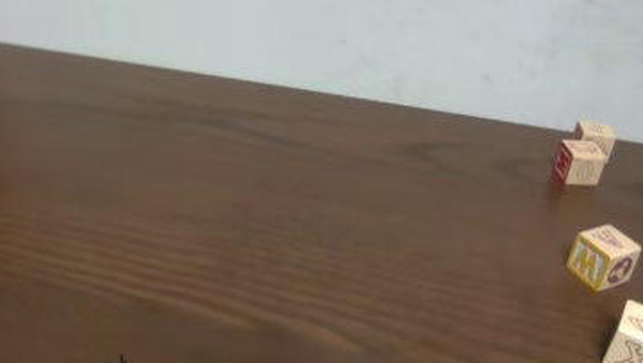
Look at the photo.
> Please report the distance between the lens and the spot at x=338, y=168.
492 millimetres
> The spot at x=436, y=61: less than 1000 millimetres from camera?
yes
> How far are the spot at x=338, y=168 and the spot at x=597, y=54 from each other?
275 millimetres
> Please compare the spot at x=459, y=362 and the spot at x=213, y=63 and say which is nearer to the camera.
the spot at x=459, y=362
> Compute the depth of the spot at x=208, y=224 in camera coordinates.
414 millimetres
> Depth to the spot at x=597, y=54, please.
538 millimetres
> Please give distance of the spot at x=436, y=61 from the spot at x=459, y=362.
345 millimetres
